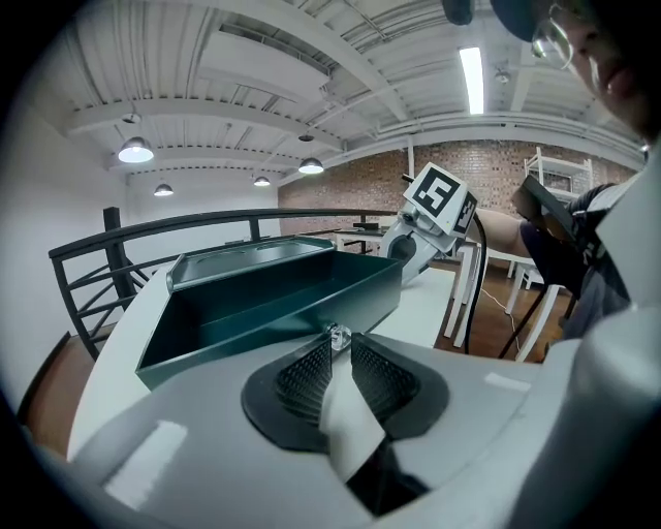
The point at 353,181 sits 370 centimetres from the camera.
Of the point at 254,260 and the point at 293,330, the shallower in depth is the point at 293,330.
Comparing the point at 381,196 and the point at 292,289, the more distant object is the point at 381,196.
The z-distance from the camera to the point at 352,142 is 343 centimetres.
